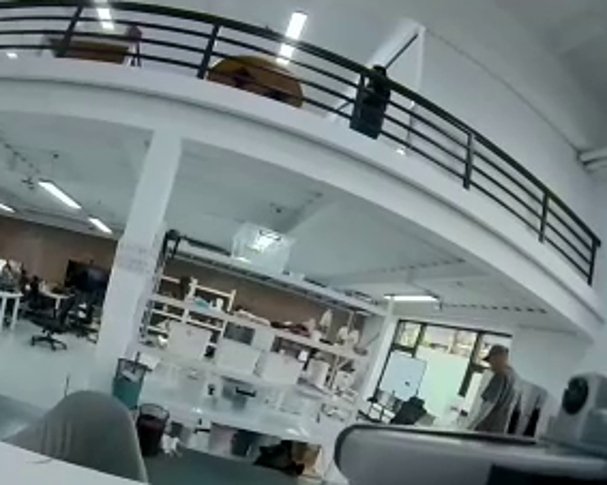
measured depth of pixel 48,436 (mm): 672
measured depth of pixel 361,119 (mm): 3101
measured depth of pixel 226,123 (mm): 2471
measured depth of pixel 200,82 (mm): 2392
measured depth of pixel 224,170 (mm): 3363
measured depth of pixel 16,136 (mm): 2934
